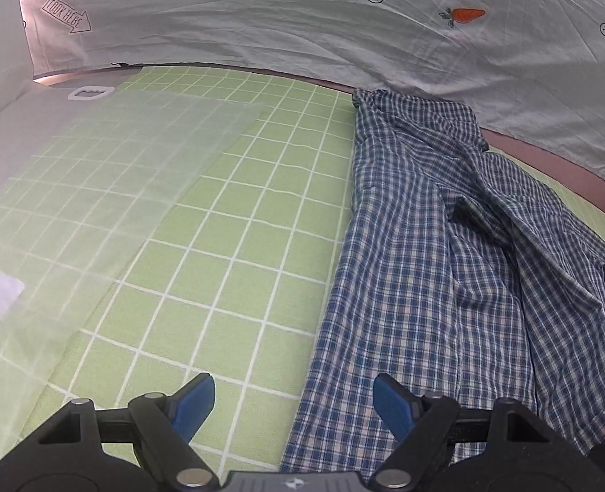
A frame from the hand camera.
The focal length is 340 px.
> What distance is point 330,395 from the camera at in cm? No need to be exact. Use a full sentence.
The distance from the camera to point 330,395 is 18 centimeters.
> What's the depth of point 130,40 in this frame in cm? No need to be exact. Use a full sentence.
Seen from the camera, point 130,40 lies at a depth of 50 centimeters.
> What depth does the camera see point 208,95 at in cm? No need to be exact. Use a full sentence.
The range from the camera to point 208,95 is 45 centimeters.
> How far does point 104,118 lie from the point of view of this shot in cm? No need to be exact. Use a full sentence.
Along the camera's viewing axis, point 104,118 is 39 centimeters out.
